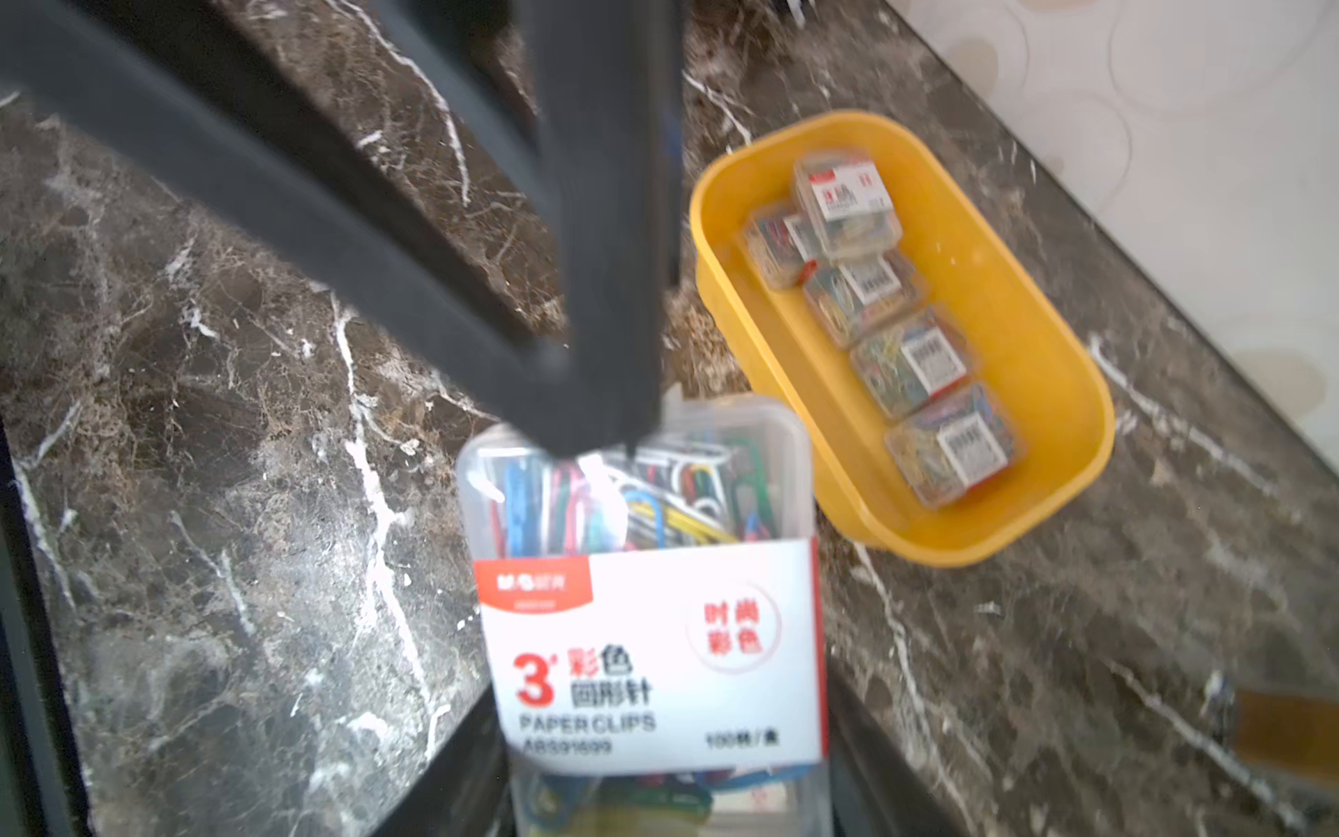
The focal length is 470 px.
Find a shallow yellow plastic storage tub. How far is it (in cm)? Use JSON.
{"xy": [1039, 370], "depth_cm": 27.6}
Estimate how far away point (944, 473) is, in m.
0.273
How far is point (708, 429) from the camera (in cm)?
6.6
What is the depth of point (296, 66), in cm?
35.7
